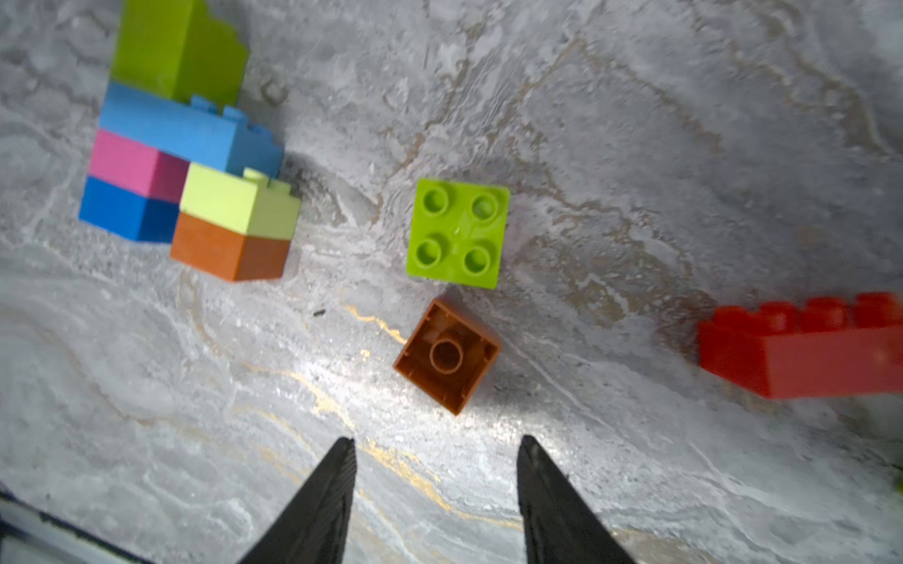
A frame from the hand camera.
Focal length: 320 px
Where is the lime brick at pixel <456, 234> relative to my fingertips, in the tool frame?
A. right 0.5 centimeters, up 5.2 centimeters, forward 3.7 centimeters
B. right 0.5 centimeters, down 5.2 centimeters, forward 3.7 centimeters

A

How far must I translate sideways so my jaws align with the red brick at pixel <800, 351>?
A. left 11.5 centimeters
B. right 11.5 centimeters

B

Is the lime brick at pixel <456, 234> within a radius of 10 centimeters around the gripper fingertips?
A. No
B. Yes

B

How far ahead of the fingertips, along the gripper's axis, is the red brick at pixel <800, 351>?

1.9 centimeters

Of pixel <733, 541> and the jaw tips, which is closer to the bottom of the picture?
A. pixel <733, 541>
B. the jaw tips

A

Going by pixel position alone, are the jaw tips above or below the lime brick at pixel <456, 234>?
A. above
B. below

B

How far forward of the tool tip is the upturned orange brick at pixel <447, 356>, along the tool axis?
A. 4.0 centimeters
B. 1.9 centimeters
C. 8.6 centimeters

A

